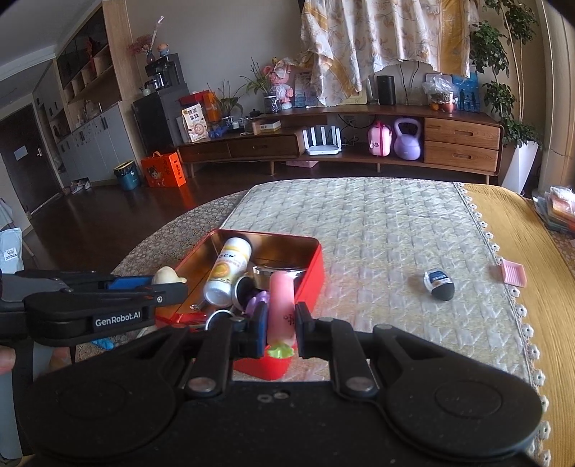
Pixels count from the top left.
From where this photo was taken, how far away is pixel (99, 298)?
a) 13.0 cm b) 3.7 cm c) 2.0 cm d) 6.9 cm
a
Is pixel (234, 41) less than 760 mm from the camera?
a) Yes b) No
b
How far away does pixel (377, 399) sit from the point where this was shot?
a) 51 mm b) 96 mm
a
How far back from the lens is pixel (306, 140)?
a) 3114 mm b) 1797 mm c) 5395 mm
b
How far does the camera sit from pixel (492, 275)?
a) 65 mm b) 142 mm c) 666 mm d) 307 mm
d
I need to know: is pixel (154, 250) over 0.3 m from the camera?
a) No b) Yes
b
